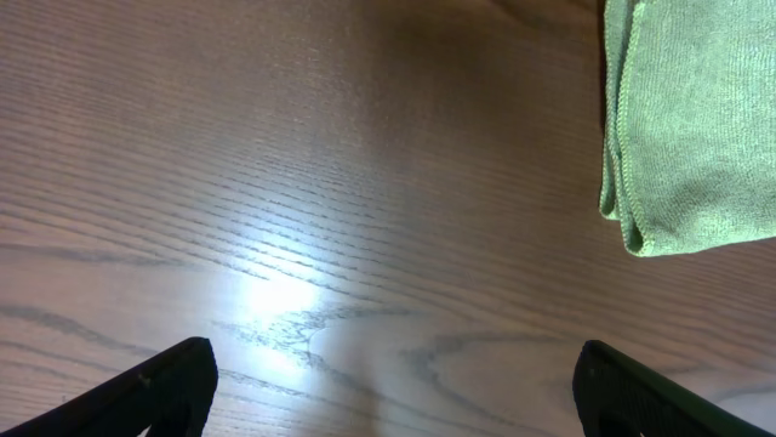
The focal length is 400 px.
the lime-green cloth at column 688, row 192 forward separation from fingertips along the gripper's pointing direction: 13.9 centimeters
side offset from the jaws to the lime-green cloth: 17.2 centimeters to the right
